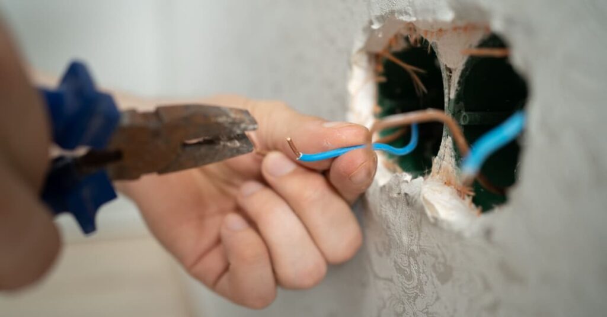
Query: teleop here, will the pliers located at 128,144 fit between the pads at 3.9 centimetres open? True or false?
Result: False.
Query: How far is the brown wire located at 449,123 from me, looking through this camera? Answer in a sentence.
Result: Looking through the camera, the brown wire located at 449,123 is about 19.2 centimetres away.
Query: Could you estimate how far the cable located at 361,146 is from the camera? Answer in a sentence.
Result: Relative to the camera, the cable located at 361,146 sits at a depth of 22.6 centimetres.
